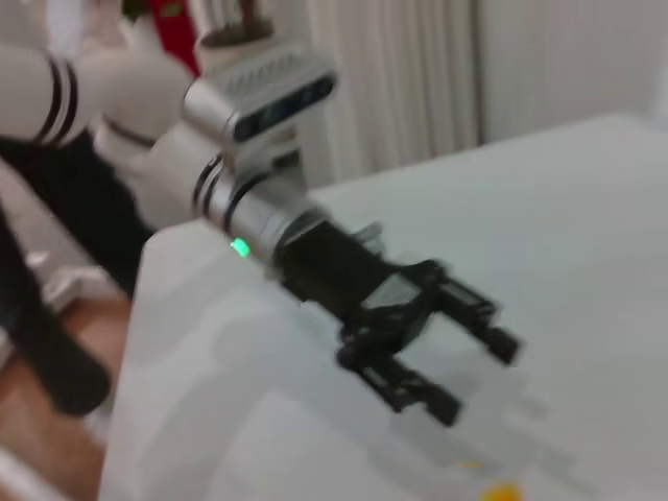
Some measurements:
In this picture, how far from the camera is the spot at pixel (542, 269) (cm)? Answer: Looks like 59.0 cm.
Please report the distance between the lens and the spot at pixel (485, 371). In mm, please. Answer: I'd estimate 502 mm.
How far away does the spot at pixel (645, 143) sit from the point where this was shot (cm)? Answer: About 74.2 cm from the camera.
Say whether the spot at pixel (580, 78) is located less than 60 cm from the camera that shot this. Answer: No.
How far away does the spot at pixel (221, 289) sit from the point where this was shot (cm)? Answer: The depth is 66.5 cm.
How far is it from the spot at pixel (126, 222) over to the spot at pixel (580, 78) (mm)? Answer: Estimated: 947 mm.
